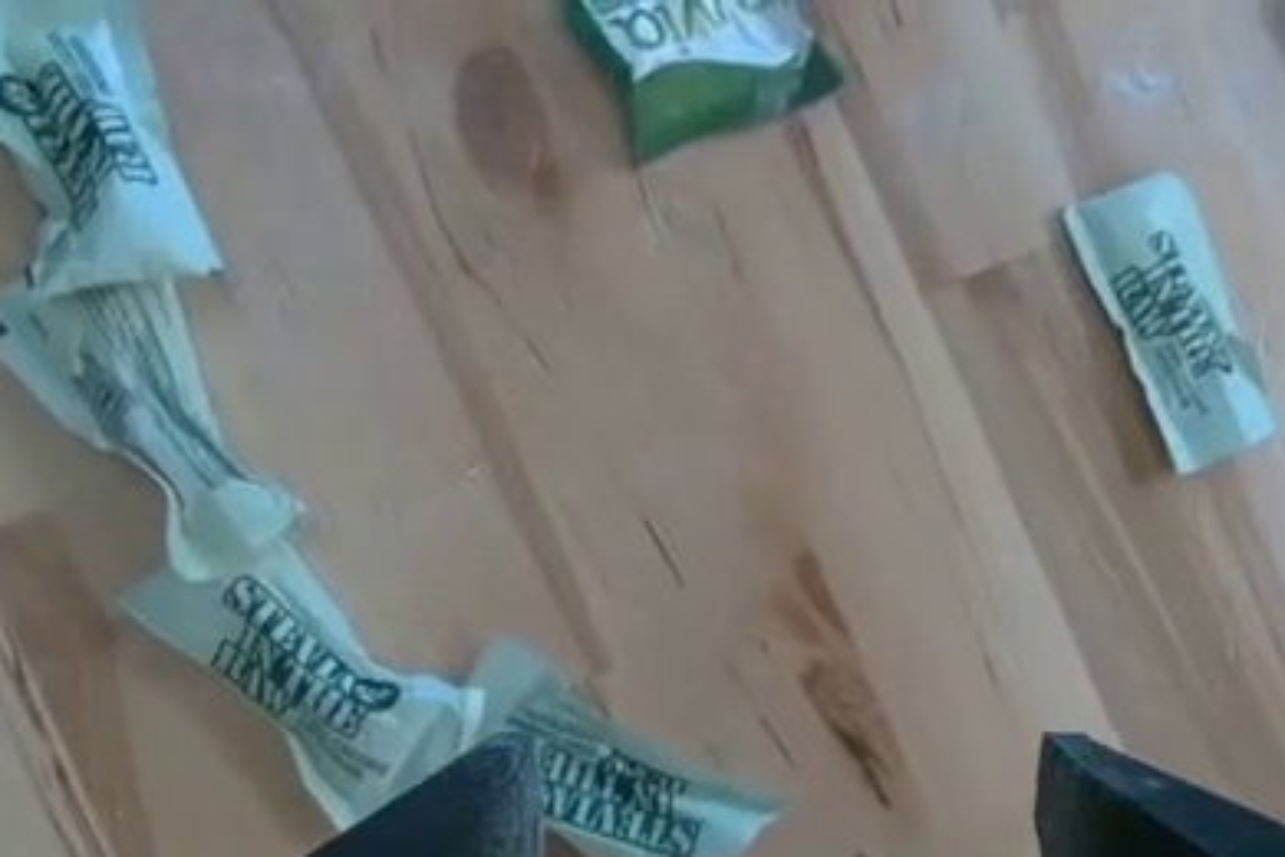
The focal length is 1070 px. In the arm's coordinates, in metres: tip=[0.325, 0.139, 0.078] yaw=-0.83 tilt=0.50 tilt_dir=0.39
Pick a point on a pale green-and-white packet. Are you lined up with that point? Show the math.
Pale green-and-white packet: at (660, 819)
Going straight down, the gripper lands at: (671, 743)
Offset right in the picture ≈ -0.002 m
Offset up in the picture ≈ -0.013 m
Picture right, in the arm's axes = (cos(yaw), sin(yaw)) = (cos(-0.83), sin(-0.83)) = (0.675, -0.738)
Picture up, in the arm's axes = (-sin(yaw), cos(yaw)) = (0.738, 0.675)
Move = offset right · picture right + offset up · picture up = -0.002 · (0.675, -0.738) + (-0.013) · (0.738, 0.675) = (-0.011, -0.007) m
Target = tip + move = (0.325, 0.139) + (-0.011, -0.007) = (0.314, 0.132) m
Length of the move = √((-0.011)² + (-0.007)²) = 0.013 m
Lined up (within 0.02 m)? 0.013 < 0.02, so yes
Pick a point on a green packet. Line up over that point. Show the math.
Green packet: at (710, 57)
Going straight down, the gripper lands at: (671, 743)
Offset right in the picture ≈ 0.007 m
Offset up in the picture ≈ 0.129 m
Picture right, in the arm's axes = (cos(yaw), sin(yaw)) = (cos(-0.83), sin(-0.83)) = (0.675, -0.738)
Picture up, in the arm's axes = (-sin(yaw), cos(yaw)) = (0.738, 0.675)
Move = offset right · picture right + offset up · picture up = 0.007 · (0.675, -0.738) + 0.129 · (0.738, 0.675) = (0.100, 0.082) m
Target = tip + move = (0.325, 0.139) + (0.100, 0.082) = (0.425, 0.221) m
Length of the move = √(0.100² + 0.082²) = 0.129 m
Lined up already (within 0.02 m)? 0.129 ≥ 0.02, so no
